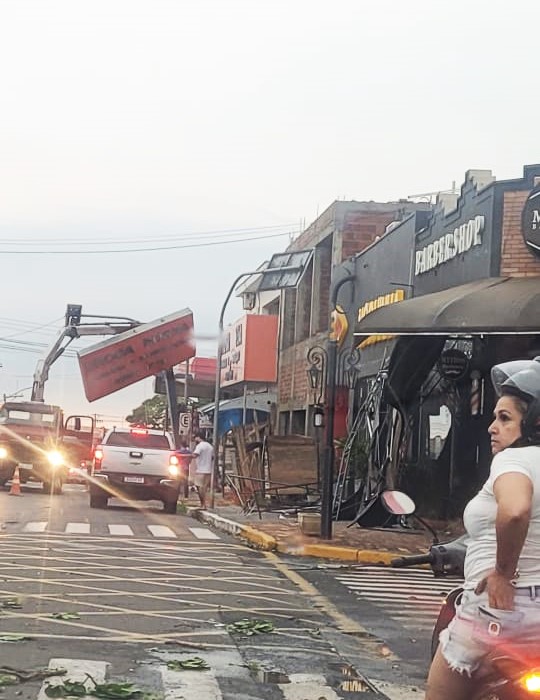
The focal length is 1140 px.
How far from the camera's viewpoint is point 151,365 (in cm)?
3244

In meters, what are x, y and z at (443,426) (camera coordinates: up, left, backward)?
(-1.33, -3.01, -19.69)

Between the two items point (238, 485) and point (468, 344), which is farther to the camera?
point (238, 485)

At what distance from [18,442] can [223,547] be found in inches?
565

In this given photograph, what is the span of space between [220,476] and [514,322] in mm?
19721

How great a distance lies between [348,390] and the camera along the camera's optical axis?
2656 centimetres

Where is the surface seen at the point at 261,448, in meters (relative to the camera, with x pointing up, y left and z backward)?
(-2.07, 0.18, -23.86)

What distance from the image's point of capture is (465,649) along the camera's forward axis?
3535 mm

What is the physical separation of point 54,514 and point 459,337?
27.8 feet

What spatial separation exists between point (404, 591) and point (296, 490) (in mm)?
11485

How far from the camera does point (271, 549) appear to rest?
1606 cm

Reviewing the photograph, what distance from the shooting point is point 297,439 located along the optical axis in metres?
23.6

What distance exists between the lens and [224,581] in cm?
1210

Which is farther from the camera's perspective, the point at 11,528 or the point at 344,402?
the point at 344,402

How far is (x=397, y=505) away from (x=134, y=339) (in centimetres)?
2776

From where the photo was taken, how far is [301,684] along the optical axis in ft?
23.6

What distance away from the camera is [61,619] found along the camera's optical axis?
29.9 ft

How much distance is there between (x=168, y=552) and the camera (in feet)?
49.3

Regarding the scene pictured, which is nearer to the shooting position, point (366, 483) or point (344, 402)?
point (366, 483)

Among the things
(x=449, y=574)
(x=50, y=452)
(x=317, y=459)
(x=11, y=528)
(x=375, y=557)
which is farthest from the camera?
(x=50, y=452)

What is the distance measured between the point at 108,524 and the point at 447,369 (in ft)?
20.7

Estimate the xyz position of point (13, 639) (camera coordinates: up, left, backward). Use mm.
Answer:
(-2074, 1838, -8133)

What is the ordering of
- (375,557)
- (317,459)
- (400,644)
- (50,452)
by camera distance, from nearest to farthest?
(400,644) < (375,557) < (317,459) < (50,452)
